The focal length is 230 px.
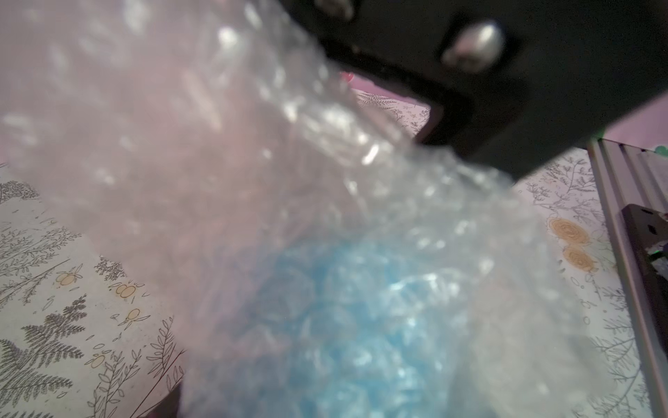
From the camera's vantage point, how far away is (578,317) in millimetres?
197

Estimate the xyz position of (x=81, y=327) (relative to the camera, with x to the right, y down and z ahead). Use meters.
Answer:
(-0.193, 0.084, 0.182)

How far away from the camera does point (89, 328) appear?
7.17 inches

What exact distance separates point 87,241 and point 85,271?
39 mm

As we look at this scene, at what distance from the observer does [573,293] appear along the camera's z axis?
0.212m

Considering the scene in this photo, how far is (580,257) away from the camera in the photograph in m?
0.236

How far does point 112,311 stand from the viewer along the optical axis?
0.191 metres

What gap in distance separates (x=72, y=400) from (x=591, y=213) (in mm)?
511

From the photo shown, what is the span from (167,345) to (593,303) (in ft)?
1.175

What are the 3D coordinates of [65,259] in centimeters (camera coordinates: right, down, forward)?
(-24.9, 4.1, 22.1)

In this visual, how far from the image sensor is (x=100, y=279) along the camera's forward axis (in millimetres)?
209

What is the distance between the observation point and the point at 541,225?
263 millimetres

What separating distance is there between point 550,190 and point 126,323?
476 mm

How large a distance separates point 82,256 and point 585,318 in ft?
1.503

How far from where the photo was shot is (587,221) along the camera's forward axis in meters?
0.270

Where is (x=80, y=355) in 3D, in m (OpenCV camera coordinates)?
(-0.182, 0.097, 0.170)

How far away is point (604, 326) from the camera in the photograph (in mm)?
194
